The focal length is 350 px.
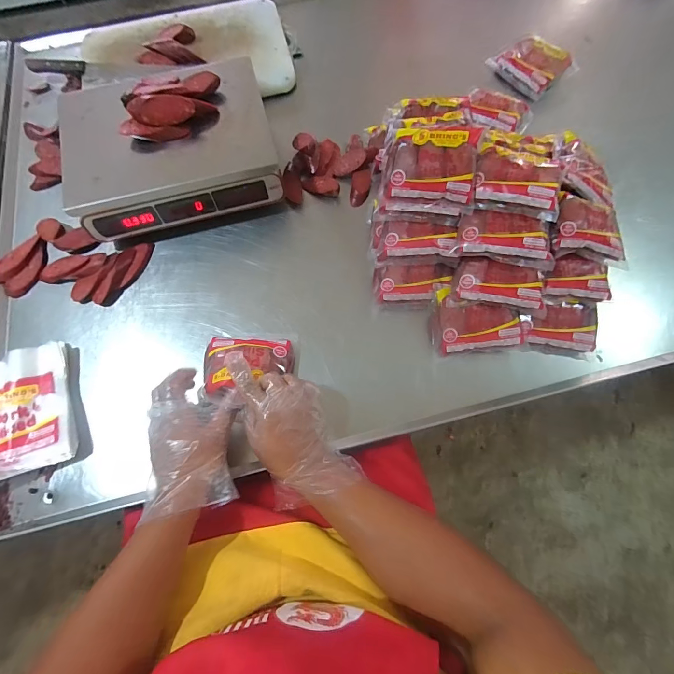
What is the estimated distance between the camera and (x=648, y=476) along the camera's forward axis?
127.3 centimetres

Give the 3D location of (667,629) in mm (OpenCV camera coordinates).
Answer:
(1083, 957, 1161)

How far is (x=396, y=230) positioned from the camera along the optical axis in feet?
1.888

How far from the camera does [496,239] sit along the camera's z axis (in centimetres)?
51.3

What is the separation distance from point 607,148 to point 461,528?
114.9cm

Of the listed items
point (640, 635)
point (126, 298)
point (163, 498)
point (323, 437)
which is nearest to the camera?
point (163, 498)

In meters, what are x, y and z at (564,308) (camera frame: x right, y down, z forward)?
(0.355, -0.044, 0.554)

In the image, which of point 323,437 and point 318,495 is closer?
point 318,495

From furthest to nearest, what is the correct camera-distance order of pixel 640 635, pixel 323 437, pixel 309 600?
pixel 640 635
pixel 323 437
pixel 309 600

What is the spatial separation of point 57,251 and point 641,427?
6.051 ft

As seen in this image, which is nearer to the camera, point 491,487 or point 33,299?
point 33,299

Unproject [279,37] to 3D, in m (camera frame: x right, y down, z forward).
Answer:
(-0.128, -0.669, 0.794)

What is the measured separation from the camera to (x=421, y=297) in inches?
23.07

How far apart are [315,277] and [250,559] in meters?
0.433

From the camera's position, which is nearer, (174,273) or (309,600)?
(309,600)

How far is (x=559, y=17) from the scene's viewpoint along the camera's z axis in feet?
2.703

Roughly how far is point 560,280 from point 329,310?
14.43 inches

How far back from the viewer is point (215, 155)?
64.8 centimetres

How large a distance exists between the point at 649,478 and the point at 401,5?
1674 mm

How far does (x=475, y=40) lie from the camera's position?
0.808 metres

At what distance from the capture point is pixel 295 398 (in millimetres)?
472

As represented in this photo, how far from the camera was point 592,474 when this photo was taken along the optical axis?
1.267 m

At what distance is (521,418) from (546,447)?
13.3 centimetres
